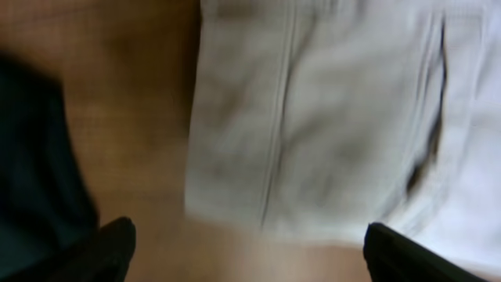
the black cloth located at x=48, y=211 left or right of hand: Left.
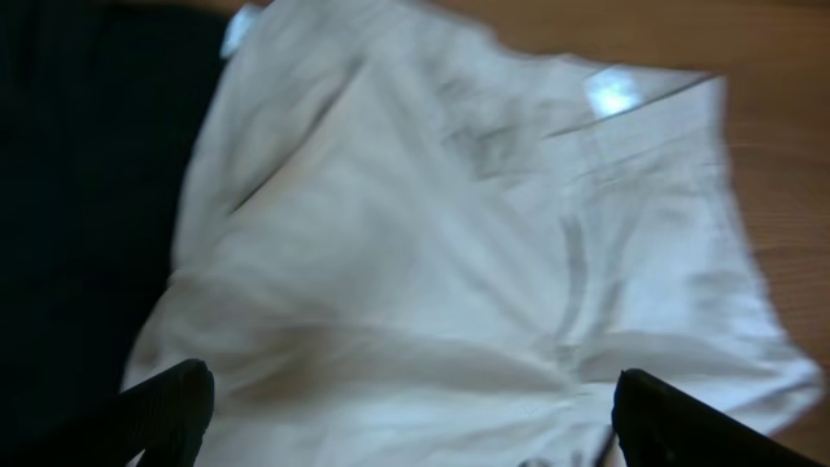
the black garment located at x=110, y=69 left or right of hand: Left.
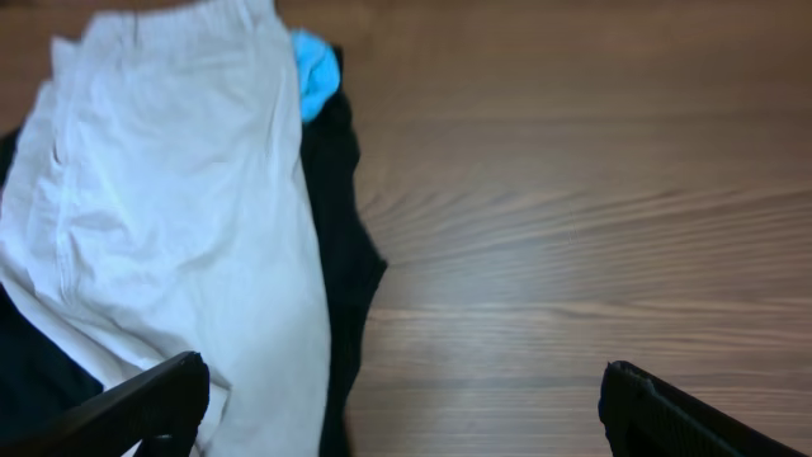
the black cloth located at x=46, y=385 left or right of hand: Left.
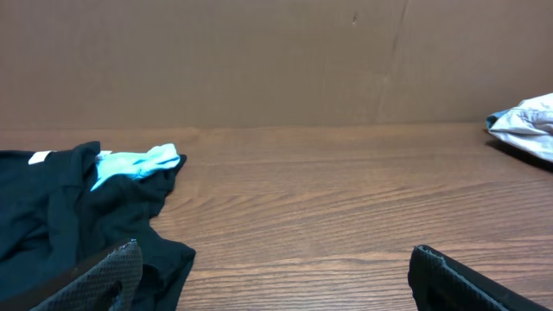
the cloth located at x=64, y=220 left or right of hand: Left.
